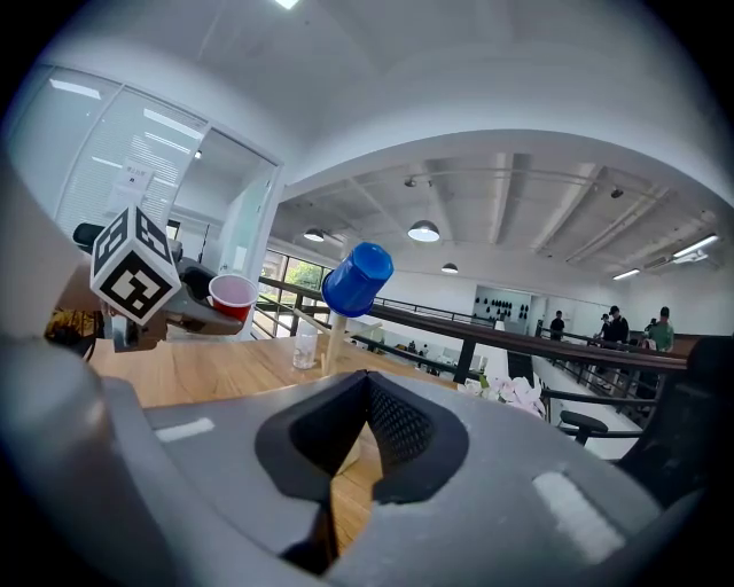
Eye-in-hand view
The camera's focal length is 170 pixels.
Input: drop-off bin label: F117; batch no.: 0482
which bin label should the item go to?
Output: it should go to bin F117.
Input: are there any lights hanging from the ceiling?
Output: yes, there are some dome-shaped lamps hanging from the ceiling.
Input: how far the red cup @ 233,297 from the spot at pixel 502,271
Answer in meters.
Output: The spot at pixel 502,271 lies at a distance from the red cup @ 233,297 of about 6.90 metres.
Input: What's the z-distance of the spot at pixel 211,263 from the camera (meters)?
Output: The distance between the camera and the spot at pixel 211,263 comes out to 1.44 metres.
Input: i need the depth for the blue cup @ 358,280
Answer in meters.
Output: The estimated depth of the blue cup @ 358,280 from the camera is 0.16 metres.
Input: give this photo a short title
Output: robot gripper at a wooden table
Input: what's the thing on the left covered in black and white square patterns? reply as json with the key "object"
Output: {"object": "cube with fiducial markers"}
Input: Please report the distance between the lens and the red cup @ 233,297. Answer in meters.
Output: The camera is separated from the red cup @ 233,297 by 0.23 metres.
